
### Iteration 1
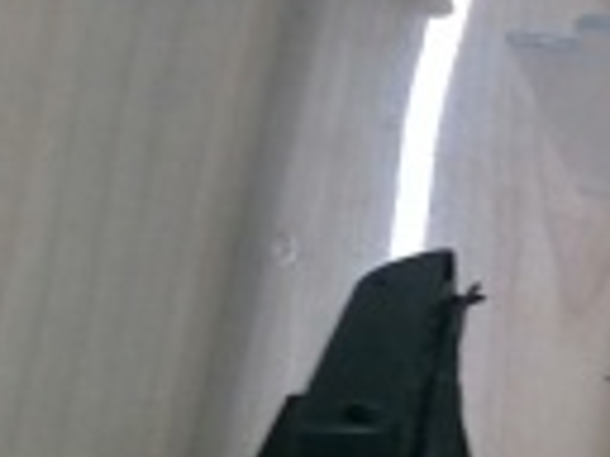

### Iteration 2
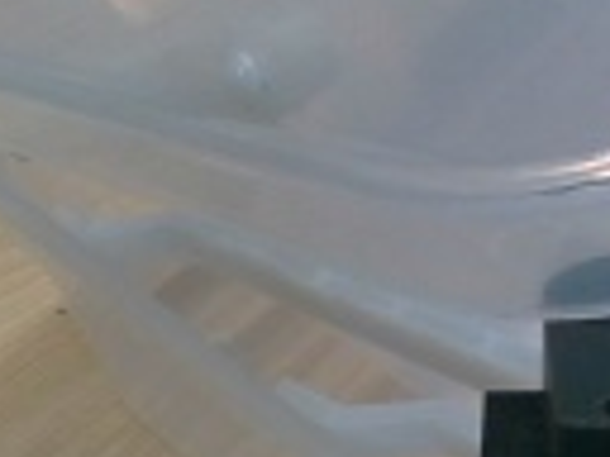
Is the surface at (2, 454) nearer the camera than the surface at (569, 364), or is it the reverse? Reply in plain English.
That would be the surface at (569, 364).
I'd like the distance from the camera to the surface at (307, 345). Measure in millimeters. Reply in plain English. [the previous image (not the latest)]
Somewhere near 194 millimeters.
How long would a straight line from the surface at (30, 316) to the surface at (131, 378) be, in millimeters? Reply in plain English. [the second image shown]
The distance is about 50 millimeters.
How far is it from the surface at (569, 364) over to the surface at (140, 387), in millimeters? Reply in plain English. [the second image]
About 193 millimeters.
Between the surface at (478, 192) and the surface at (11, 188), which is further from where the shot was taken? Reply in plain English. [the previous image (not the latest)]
The surface at (11, 188) lies farther out.
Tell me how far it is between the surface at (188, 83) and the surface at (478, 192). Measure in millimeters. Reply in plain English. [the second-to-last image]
About 61 millimeters, straight-line.
